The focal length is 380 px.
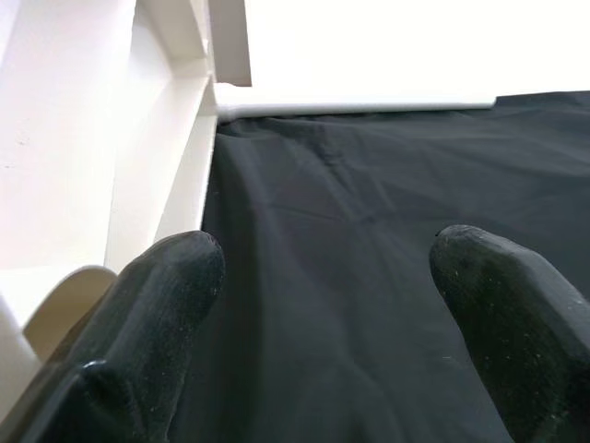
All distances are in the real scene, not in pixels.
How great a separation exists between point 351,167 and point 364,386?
240mm

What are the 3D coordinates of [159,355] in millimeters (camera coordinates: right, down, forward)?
(-24, 23, 63)

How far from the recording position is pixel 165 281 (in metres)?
0.069

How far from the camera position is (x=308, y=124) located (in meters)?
0.471

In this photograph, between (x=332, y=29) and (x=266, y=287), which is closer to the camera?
(x=266, y=287)

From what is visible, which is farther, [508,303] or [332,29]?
[332,29]

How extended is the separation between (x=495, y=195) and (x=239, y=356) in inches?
10.59

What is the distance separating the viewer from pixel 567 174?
0.370 metres

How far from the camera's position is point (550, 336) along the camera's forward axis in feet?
0.194

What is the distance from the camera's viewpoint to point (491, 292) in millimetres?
74

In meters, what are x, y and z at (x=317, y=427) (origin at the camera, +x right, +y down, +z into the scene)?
(0.009, 0.096, 0.173)

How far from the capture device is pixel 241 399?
0.188m

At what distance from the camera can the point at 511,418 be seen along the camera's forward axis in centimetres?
6.9

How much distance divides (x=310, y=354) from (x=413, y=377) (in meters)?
0.055

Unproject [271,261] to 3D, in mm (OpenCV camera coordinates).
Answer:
(-20, 30, 277)

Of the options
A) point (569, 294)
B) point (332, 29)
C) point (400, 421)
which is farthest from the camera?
point (332, 29)

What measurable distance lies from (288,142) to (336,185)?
0.338 ft

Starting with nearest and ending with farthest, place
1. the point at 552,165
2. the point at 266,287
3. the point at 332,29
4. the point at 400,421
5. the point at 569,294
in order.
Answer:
the point at 569,294 → the point at 400,421 → the point at 266,287 → the point at 552,165 → the point at 332,29

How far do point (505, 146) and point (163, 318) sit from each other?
1.545ft

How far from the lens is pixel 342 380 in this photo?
193 millimetres

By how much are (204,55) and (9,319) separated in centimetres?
35.5

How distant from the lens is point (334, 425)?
0.173 metres

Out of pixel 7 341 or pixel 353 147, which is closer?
pixel 7 341
